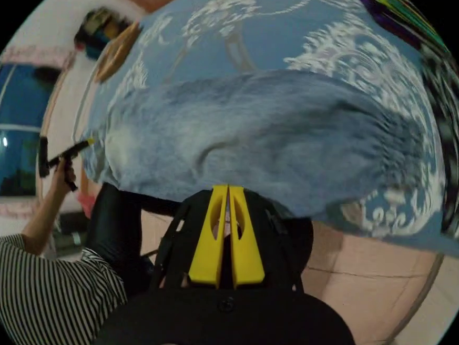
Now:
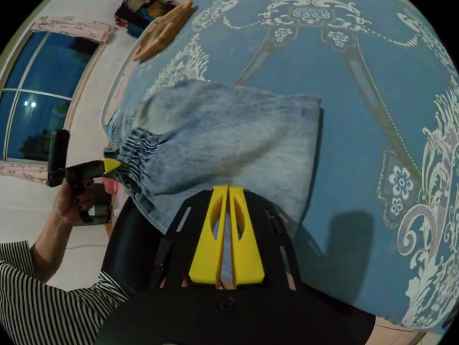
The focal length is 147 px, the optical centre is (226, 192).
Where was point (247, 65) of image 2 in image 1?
[169, 70]
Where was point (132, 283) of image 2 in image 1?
[106, 248]
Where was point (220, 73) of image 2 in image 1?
[154, 80]
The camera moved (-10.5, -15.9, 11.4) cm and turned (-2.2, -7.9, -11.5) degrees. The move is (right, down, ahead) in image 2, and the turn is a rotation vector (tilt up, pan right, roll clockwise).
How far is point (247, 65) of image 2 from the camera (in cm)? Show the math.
Same point in image 1: (169, 70)
Lens distortion: too large to triangulate
Estimated depth ≈ 26.6 cm
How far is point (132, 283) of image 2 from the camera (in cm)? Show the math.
Same point in image 1: (106, 248)
Lens distortion: too large to triangulate
Estimated depth ≈ 31.0 cm
